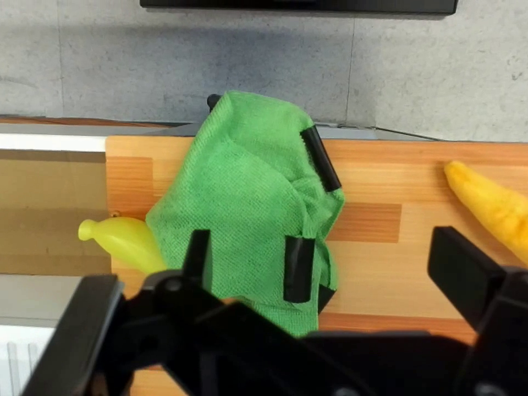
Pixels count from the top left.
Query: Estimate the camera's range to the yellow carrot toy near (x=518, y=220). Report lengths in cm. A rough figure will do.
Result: about 25 cm
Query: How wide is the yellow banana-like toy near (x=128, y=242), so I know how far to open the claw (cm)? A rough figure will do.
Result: about 3 cm
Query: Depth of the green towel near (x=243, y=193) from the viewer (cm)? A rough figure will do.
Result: about 27 cm
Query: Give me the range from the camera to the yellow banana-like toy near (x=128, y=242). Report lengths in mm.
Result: about 299 mm
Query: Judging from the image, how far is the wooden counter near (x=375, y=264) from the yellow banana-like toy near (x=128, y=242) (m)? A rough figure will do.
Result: about 0.19 m
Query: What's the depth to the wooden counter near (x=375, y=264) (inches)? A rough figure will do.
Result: about 12 in
